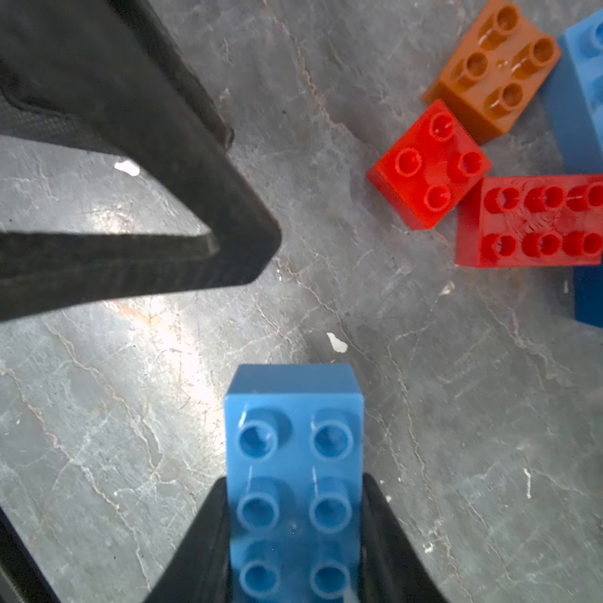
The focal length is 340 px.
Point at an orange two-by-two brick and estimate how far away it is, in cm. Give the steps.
Pixel: (504, 59)
Edges: (458, 47), (530, 97)
Apparent span = sqrt((530 - 458)^2 + (97 - 47)^2) = 88 px
Real span ≈ 3.1 cm
Distance = focal length * real span / apparent span = 340 * 3.1 / 88 = 12.0 cm
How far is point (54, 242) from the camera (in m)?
0.06
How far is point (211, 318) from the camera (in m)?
0.15
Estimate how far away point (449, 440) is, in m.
0.16
